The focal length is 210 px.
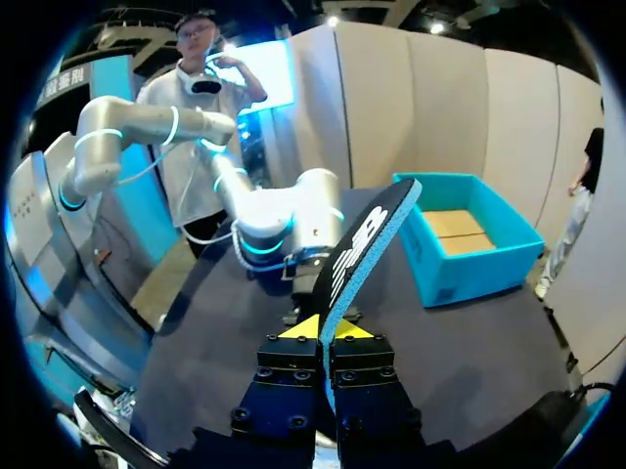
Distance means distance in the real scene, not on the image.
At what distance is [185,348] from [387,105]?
6.242ft

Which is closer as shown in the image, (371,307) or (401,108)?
(371,307)

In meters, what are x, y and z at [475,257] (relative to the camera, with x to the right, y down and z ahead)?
(0.250, 0.029, 0.279)

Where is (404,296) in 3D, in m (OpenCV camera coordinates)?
(0.165, 0.119, 0.404)

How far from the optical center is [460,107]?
1.31 m

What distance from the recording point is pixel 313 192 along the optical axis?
0.38 meters

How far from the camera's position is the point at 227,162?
492mm

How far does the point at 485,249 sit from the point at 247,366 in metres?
0.65

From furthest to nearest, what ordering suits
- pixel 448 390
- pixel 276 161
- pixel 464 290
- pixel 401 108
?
pixel 276 161 → pixel 401 108 → pixel 464 290 → pixel 448 390

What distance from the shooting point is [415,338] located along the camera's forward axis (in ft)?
1.06

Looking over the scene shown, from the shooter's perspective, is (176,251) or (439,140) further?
(176,251)

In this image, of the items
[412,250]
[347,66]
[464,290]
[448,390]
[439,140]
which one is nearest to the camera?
[448,390]

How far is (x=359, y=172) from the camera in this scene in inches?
67.18

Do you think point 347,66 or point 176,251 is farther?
point 176,251

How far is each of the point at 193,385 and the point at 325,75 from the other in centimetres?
190.5

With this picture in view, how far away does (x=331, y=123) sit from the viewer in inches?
59.07

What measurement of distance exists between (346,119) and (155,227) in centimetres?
239.6

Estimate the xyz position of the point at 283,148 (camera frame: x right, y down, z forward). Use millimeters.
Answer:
(-417, -884, 1803)

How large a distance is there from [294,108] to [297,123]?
5.69 inches

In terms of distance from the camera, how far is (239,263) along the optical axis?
557 millimetres

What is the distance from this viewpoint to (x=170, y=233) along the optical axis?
2.08 metres

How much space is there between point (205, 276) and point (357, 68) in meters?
1.69

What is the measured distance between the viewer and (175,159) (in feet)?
1.80
